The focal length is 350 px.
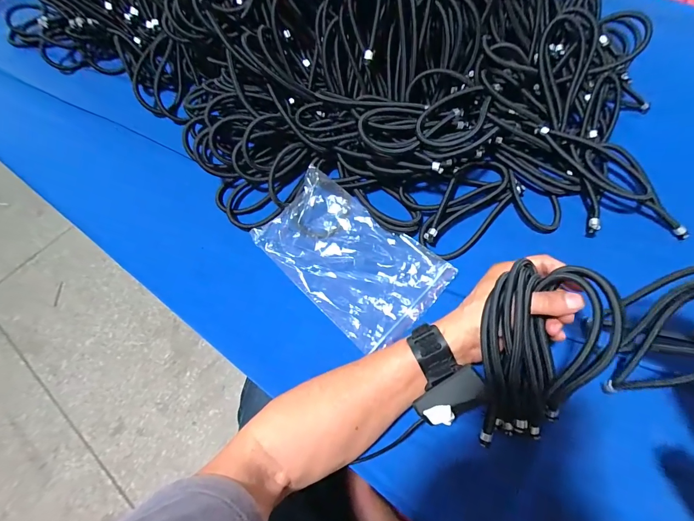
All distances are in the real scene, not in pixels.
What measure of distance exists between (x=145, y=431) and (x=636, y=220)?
4.447 ft

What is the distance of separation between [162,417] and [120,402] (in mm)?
161

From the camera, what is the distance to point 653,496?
35.5 centimetres

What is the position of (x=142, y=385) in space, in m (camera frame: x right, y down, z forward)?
(-0.663, 0.407, 1.121)

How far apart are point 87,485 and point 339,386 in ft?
4.13

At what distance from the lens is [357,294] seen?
1.426 feet

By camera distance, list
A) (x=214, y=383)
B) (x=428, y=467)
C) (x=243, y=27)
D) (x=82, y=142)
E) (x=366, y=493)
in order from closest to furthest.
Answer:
(x=428, y=467), (x=366, y=493), (x=243, y=27), (x=82, y=142), (x=214, y=383)

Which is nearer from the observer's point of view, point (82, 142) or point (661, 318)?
point (661, 318)

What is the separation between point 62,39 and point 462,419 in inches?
38.14

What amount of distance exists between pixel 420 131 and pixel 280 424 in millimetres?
379

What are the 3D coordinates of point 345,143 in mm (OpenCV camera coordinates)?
(-3, -169, 499)

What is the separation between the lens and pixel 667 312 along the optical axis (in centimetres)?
31.8

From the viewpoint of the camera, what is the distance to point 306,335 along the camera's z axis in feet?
1.80

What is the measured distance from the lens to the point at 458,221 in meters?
0.47

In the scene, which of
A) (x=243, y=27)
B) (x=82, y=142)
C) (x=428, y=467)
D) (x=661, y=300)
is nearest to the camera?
(x=661, y=300)

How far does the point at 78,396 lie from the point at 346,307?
3.853 ft

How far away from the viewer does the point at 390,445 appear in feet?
1.20

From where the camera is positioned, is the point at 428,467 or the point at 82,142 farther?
the point at 82,142

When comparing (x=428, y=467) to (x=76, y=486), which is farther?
(x=76, y=486)

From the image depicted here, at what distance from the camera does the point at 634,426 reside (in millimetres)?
374

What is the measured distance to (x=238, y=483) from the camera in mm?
275

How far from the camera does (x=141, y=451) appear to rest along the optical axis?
110.1cm

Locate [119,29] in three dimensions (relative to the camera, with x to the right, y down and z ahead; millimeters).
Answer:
(-417, -423, 632)
